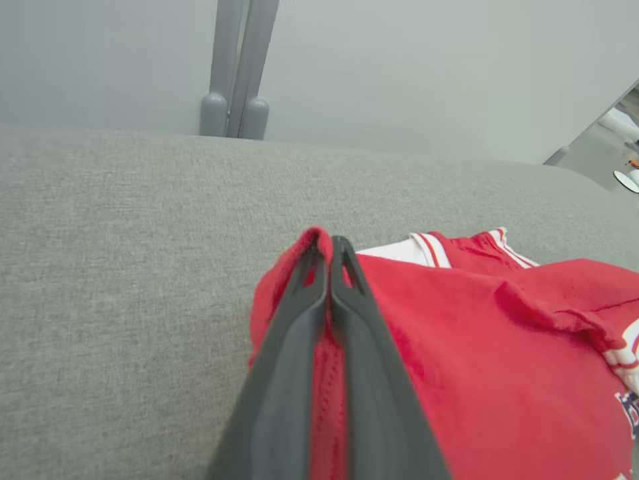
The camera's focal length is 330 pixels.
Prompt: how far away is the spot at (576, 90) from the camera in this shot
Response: about 77 cm

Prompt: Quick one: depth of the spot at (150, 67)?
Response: about 44 cm

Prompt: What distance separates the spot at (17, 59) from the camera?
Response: about 37 cm

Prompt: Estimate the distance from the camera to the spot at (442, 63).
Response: about 58 cm

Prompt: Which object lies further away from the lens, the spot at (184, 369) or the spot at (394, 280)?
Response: the spot at (394, 280)

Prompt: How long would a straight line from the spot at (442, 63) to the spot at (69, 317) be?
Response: about 66 cm

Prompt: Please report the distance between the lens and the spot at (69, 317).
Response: about 14 cm

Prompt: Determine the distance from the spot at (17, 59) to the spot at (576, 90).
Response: about 108 cm

